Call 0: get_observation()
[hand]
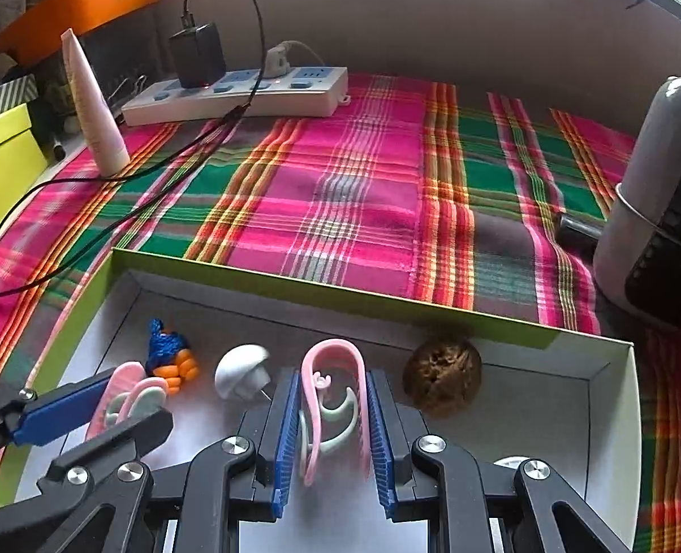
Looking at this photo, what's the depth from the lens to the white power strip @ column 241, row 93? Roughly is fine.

It's about 28 centimetres away.

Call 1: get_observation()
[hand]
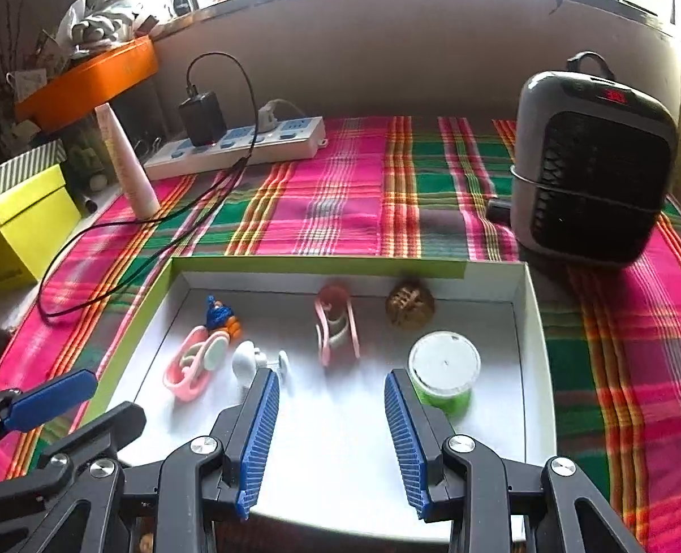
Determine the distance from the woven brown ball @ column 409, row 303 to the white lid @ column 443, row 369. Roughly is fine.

The distance is about 5 centimetres.

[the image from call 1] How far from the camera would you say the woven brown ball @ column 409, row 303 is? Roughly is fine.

Somewhere near 19 centimetres.

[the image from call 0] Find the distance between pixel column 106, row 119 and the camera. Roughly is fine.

Maybe 22 centimetres.

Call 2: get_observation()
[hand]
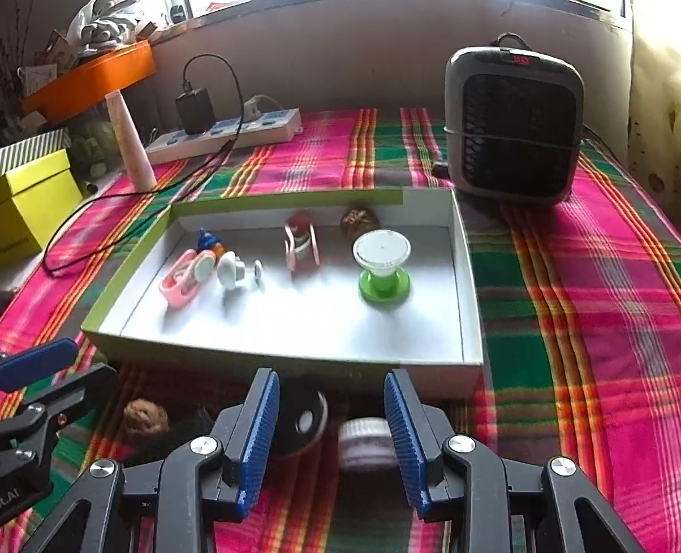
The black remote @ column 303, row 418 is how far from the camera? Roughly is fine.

Around 14 centimetres.

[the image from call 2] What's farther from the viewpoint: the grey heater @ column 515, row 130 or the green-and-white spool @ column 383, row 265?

The more distant is the grey heater.

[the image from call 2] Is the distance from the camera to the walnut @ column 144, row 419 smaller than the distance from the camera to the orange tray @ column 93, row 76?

Yes

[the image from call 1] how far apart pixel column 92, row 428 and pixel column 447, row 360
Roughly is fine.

About 16 centimetres apart.

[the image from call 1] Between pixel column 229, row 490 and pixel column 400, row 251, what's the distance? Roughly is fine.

Approximately 21 centimetres.

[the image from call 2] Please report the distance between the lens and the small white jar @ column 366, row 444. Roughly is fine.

Somewhere near 13 centimetres.

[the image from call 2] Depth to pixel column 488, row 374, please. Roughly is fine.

Roughly 17 centimetres.

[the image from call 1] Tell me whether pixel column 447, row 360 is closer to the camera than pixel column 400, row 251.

Yes

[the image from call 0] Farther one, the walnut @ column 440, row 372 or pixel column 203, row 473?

the walnut @ column 440, row 372

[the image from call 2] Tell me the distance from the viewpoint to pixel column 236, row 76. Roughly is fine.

Estimated at 55 centimetres.

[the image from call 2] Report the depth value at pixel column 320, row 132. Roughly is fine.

Estimated at 45 centimetres.

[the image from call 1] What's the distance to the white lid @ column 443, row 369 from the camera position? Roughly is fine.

The camera is 15 centimetres from the white lid @ column 443, row 369.

